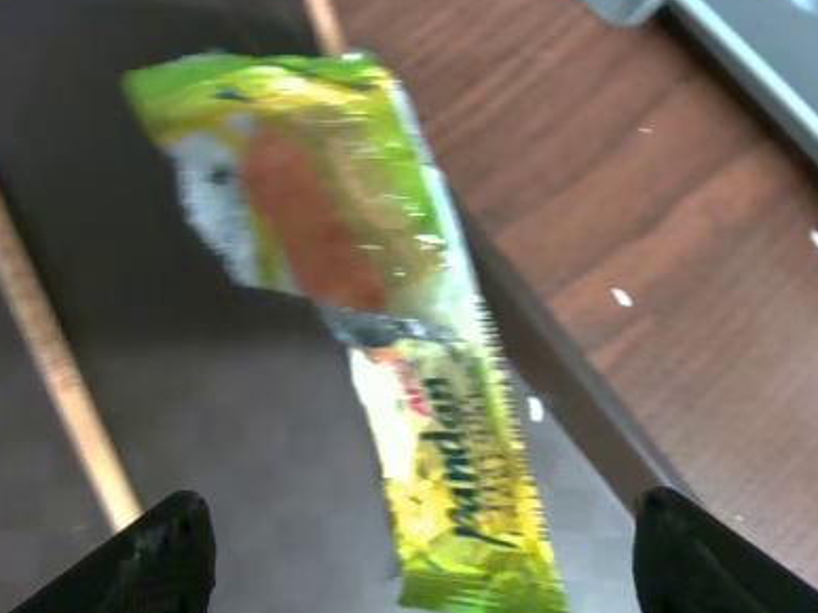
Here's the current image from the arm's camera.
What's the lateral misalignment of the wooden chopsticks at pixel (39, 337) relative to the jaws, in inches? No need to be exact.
left 4
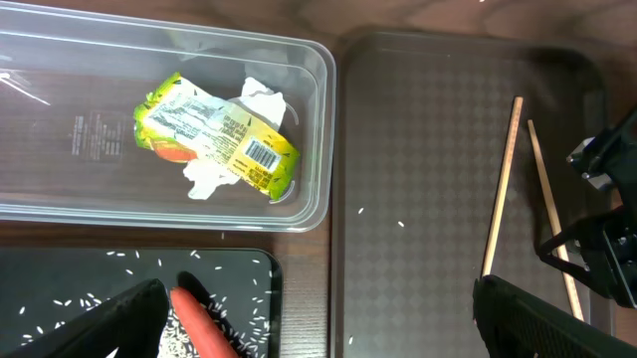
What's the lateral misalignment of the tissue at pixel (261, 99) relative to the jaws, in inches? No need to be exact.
left 2
